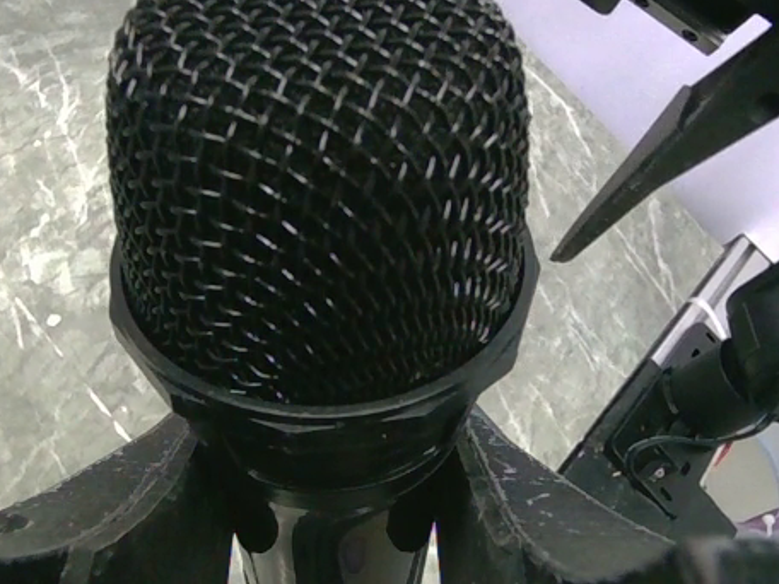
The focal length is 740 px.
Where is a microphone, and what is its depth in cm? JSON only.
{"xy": [323, 265], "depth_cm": 7.1}
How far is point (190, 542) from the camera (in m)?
0.09
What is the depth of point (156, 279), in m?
0.08
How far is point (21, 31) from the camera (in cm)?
48.0
